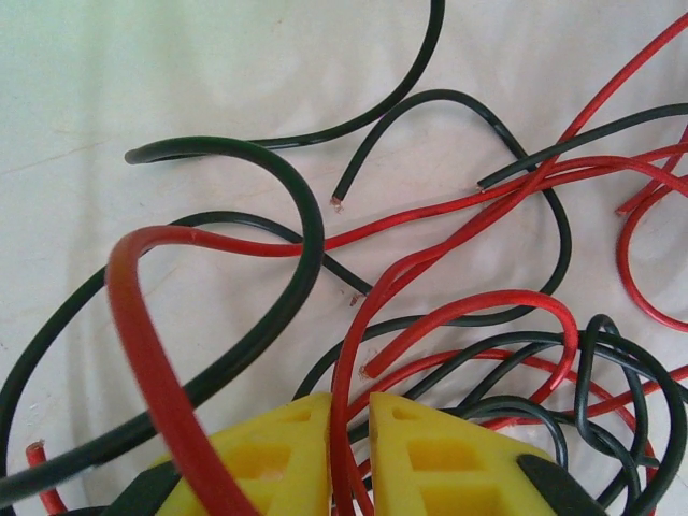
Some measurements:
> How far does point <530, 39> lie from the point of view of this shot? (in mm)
approx. 152 mm
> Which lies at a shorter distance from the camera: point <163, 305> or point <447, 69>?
point <163, 305>
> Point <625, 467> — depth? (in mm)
approx. 121 mm
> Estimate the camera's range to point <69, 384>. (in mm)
approx. 108 mm
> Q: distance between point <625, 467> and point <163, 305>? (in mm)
approx. 139 mm
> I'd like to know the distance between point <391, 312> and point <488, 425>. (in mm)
approx. 44 mm
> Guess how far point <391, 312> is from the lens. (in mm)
approx. 128 mm
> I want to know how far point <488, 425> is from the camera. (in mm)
approx. 126 mm
